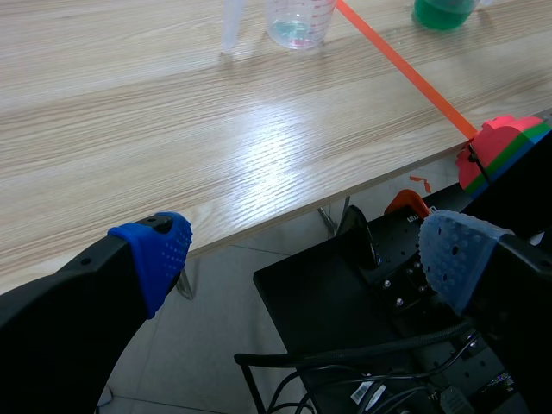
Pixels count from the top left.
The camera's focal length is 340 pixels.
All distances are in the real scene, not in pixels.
- What's the length of the vector from the point at (21, 79) to the point at (352, 335)? Roughly is fine. Write numbers in words.
- forty-nine centimetres
- What's the length of the vector from the point at (423, 62) to the point at (304, 92)? Roughly is fine. Write numbers in words.
- seventeen centimetres
- What's the length of the vector from the point at (216, 285) to the point at (293, 153)? Roughly is fine. Write numbers in words.
- seventy-three centimetres
- Camera-wise, the point at (352, 335) or the point at (216, 285), which is closer?
- the point at (352, 335)
- Distance from camera: which is greater, the point at (293, 153) or the point at (423, 62)?
- the point at (423, 62)
